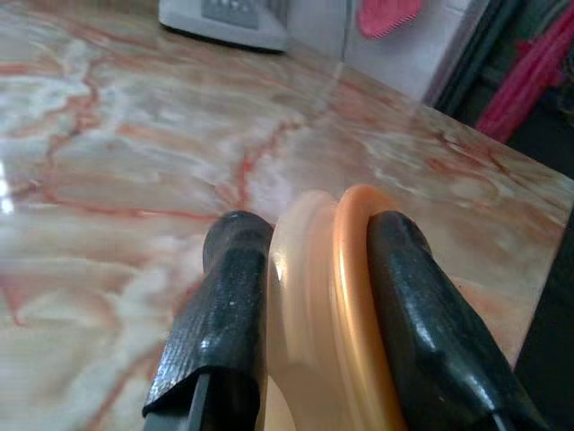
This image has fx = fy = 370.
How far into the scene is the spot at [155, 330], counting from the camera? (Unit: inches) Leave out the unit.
7.9
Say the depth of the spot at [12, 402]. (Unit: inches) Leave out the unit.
6.3
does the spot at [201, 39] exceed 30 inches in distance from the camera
no
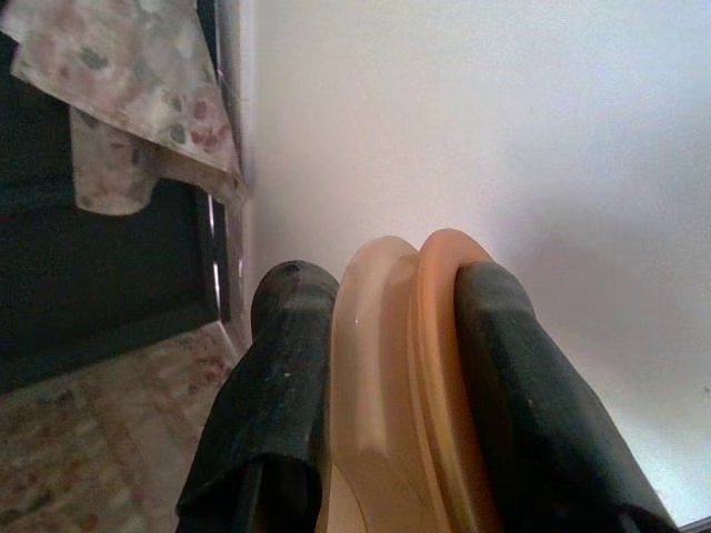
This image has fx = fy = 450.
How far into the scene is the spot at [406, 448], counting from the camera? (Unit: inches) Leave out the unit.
2.5
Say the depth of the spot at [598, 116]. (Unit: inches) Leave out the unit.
8.5
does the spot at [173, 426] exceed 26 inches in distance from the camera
yes
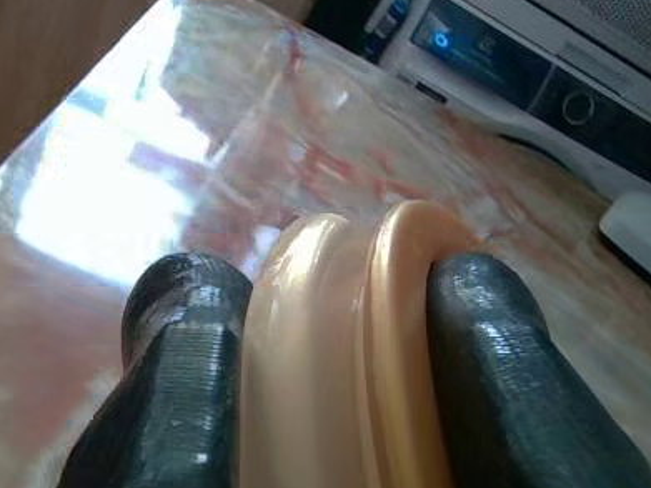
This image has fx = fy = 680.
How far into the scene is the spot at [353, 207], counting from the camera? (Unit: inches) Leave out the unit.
19.1
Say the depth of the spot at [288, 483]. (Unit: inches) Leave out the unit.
2.7
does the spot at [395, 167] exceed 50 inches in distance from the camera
no
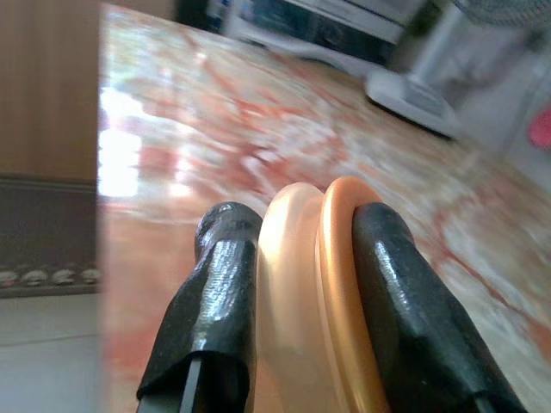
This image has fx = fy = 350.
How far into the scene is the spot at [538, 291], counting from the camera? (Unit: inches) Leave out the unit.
15.4
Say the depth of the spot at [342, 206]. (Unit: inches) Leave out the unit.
3.7
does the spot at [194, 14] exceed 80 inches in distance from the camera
no
